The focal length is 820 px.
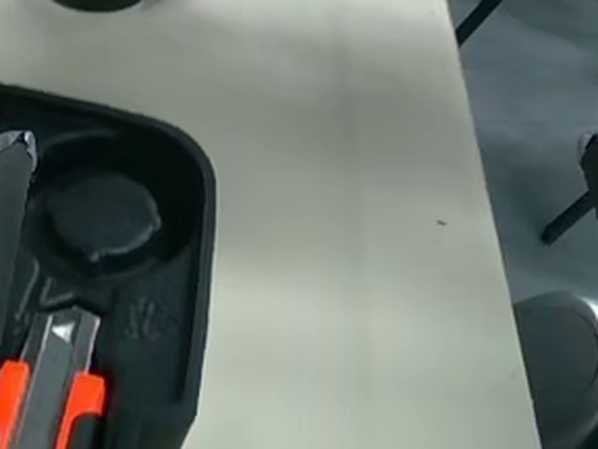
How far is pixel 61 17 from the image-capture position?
326mm

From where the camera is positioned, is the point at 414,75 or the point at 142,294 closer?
the point at 142,294

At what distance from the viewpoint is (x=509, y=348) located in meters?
0.264

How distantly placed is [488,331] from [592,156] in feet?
0.548

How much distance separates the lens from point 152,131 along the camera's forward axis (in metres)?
0.259

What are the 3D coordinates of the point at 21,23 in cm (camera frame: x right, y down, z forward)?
(-11.3, -8.2, 32.0)

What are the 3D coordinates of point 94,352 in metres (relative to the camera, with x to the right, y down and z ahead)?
(-0.055, 0.034, 0.220)

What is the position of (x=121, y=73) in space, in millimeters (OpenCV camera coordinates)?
(-69, -59, 311)

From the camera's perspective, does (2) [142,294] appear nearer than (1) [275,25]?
Yes

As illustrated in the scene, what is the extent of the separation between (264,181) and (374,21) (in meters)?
0.114

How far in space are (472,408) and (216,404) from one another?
74 millimetres

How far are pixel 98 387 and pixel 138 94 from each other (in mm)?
131

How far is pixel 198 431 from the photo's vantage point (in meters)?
0.226

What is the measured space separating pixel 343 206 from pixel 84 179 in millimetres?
89

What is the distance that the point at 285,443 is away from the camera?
0.229 metres

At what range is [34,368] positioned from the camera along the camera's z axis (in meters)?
0.213

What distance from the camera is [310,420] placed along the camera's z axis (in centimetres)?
23.5

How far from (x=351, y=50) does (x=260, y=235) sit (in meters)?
0.112

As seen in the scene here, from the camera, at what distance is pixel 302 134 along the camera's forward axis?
30.8 centimetres

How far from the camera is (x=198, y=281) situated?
0.769 ft
